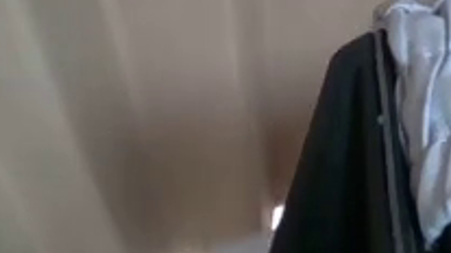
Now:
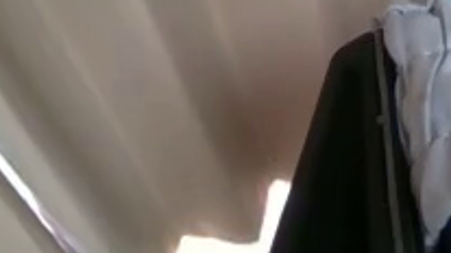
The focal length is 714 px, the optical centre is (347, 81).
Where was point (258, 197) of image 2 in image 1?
out of view
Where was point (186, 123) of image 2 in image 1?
[83, 188]
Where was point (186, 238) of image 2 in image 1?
out of view
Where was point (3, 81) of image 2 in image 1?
out of view
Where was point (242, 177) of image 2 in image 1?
out of view
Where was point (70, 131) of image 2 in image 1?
out of view
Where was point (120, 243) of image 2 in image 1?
out of view
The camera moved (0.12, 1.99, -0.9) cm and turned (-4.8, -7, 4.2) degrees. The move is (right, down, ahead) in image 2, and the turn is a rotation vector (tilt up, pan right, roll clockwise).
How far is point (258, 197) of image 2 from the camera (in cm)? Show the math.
Same point in image 1: out of view, so can't triangulate
Estimated depth ≈ 101.0 cm
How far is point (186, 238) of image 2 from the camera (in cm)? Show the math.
Same point in image 1: out of view, so can't triangulate
Estimated depth ≈ 101.3 cm
